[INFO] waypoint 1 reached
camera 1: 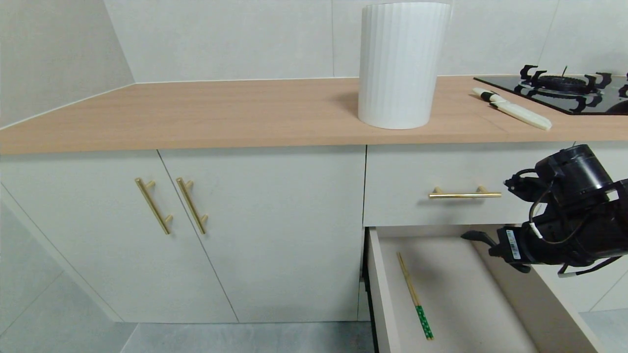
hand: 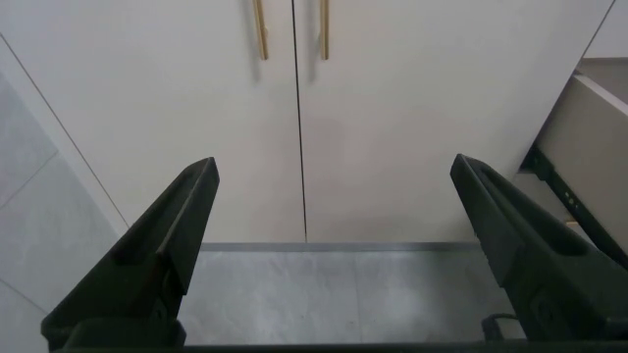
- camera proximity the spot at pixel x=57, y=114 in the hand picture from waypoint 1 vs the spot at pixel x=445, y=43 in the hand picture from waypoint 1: The spot at pixel x=445, y=43 in the hand picture from waypoint 1.
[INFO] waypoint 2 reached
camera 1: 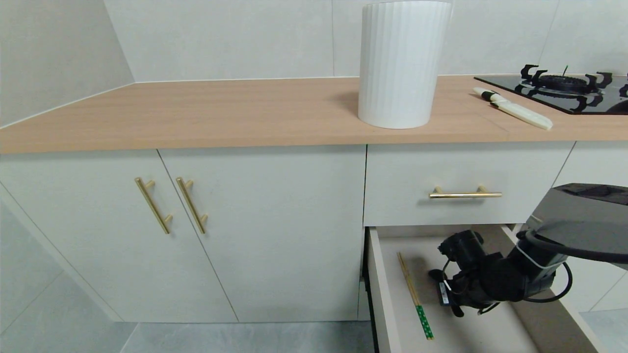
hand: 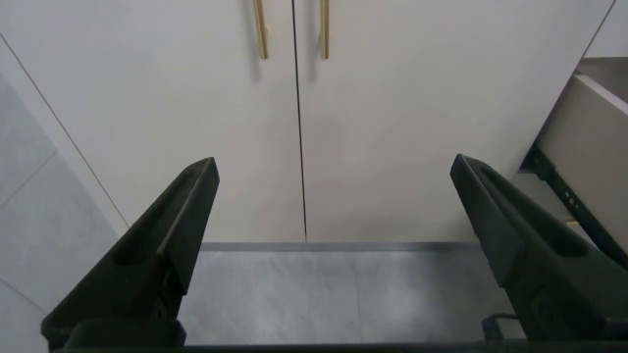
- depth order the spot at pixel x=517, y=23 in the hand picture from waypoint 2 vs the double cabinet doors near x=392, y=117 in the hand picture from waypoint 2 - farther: The double cabinet doors near x=392, y=117 in the hand picture from waypoint 2.
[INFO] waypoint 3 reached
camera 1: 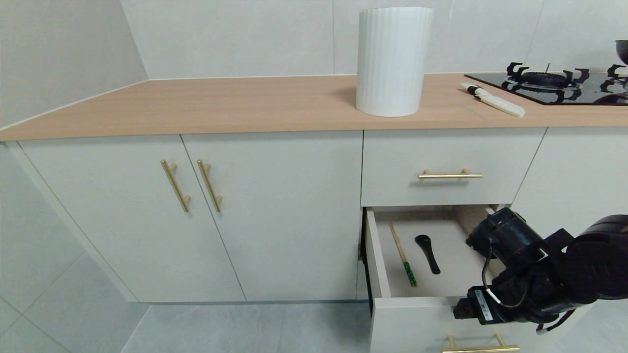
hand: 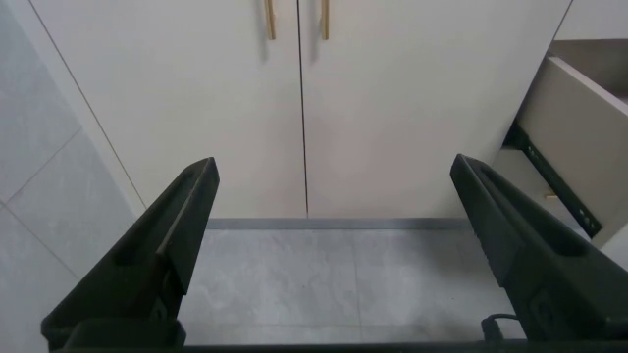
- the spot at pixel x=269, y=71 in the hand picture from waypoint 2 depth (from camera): 17.5 inches.
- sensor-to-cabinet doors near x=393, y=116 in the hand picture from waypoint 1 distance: 19.7 inches.
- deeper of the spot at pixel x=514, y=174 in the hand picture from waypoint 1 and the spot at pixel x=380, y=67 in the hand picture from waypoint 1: The spot at pixel x=514, y=174 in the hand picture from waypoint 1.
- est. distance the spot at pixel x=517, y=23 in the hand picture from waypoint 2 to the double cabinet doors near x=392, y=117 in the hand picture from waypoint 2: 7.7 inches.
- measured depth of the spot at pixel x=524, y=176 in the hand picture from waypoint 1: 23.3 inches.
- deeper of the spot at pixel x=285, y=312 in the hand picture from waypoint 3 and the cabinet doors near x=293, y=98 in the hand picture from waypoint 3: The spot at pixel x=285, y=312 in the hand picture from waypoint 3.
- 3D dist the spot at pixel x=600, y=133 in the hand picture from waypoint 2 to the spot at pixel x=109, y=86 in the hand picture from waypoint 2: 27.0 inches.
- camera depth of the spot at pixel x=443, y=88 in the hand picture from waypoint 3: 21.7 inches.
